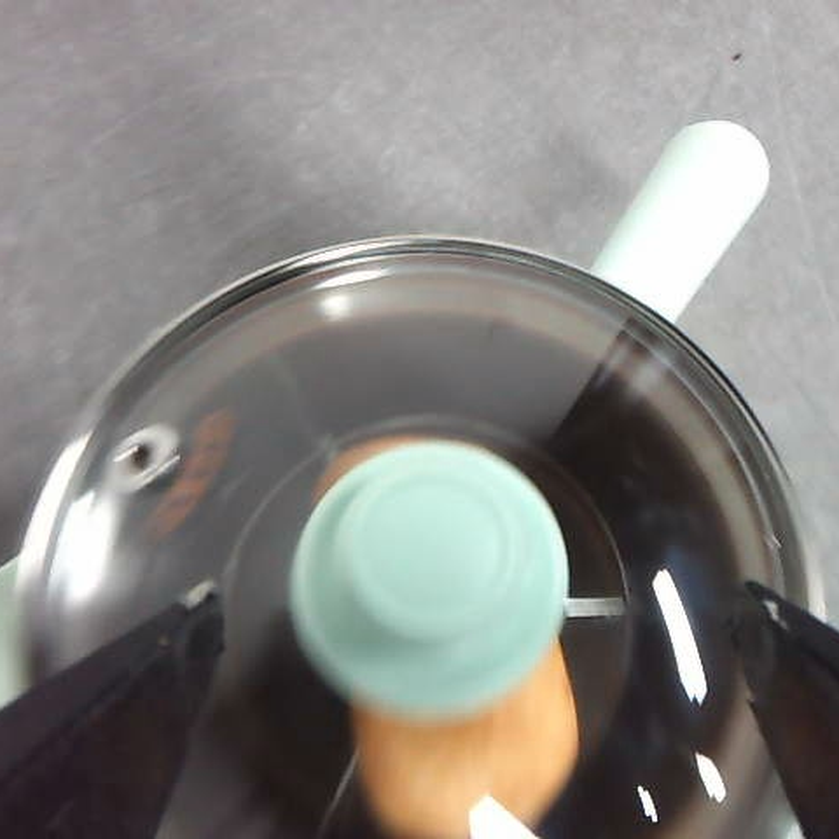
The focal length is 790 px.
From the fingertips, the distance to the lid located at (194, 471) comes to 90 millimetres.
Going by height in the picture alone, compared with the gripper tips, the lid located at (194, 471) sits higher.
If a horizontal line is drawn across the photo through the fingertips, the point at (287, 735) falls below it.
